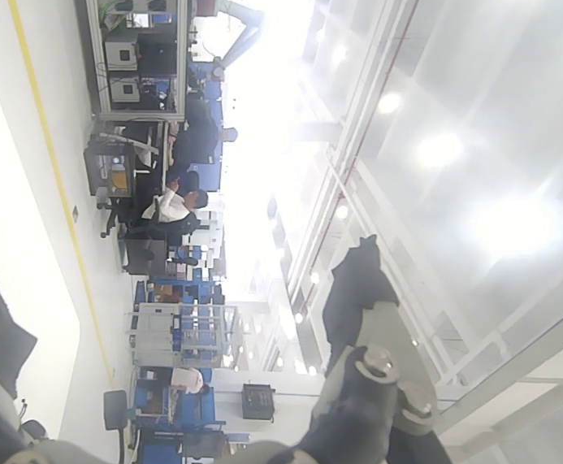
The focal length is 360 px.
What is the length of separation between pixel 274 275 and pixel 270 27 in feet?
18.314

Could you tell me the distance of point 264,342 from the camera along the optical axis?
8227 millimetres

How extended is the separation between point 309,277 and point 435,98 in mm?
4191

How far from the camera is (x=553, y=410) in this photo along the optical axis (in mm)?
5250

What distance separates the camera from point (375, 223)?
7.178 metres

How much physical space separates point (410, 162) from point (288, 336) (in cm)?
418.6

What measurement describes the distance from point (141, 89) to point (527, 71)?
4364 millimetres

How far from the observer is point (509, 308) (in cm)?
536.7

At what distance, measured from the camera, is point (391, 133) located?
6.989 m

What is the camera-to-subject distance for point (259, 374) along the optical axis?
24.487 feet

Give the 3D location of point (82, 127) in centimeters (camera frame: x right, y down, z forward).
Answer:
(-167.8, -89.7, 274.8)

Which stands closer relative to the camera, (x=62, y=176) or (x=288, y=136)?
(x=62, y=176)

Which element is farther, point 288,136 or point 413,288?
point 288,136

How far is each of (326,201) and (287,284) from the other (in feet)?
6.682

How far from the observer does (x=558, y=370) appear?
16.460 feet

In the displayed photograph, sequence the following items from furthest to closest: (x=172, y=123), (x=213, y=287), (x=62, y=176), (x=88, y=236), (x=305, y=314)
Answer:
(x=305, y=314), (x=213, y=287), (x=172, y=123), (x=88, y=236), (x=62, y=176)

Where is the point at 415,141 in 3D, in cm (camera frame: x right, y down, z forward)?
(190.6, -139.5, 654.7)

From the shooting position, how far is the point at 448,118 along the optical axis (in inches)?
238.04

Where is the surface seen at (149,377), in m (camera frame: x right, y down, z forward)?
(-2.328, 2.608, 6.041)

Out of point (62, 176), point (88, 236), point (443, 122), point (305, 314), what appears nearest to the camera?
point (62, 176)

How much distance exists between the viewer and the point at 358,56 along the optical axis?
24.063 feet

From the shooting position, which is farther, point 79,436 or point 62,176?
point 79,436

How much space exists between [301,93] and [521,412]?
6.047 meters
